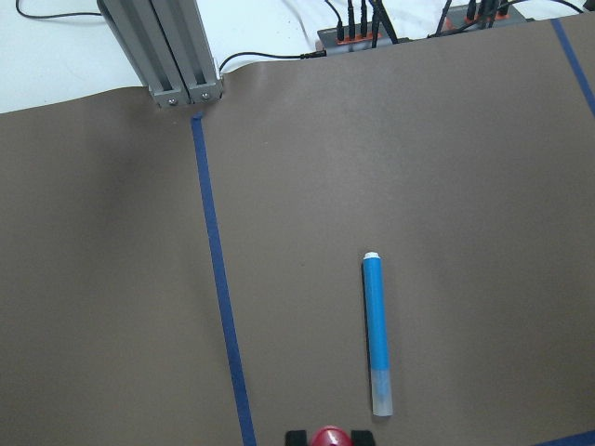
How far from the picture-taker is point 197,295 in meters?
0.379

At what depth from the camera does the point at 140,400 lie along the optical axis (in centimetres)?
35.4

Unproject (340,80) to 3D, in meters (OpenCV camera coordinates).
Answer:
(0.045, -0.149, 0.446)

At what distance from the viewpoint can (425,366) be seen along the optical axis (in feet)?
1.188

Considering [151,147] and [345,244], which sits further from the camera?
[151,147]

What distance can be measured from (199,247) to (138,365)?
4.39 inches

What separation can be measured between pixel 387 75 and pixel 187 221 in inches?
9.92

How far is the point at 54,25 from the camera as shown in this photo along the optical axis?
60.0cm

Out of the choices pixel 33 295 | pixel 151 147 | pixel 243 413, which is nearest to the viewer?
pixel 243 413

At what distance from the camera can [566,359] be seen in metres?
0.364

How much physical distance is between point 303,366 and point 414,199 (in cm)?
18.3

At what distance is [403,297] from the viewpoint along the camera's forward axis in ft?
1.244

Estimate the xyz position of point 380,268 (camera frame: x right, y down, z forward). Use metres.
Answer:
(0.073, 0.039, 0.378)

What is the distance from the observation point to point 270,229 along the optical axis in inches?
15.66

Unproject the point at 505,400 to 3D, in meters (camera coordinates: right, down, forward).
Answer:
(0.171, 0.144, 0.354)

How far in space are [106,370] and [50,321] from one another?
0.219 feet

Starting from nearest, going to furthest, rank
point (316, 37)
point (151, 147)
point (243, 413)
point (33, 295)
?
point (243, 413) < point (33, 295) < point (151, 147) < point (316, 37)

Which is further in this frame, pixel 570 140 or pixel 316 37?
pixel 316 37

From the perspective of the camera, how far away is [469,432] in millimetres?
347

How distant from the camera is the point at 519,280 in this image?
0.384m

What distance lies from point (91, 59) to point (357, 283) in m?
0.474

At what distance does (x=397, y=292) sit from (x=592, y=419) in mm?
185

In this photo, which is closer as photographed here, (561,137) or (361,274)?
(361,274)
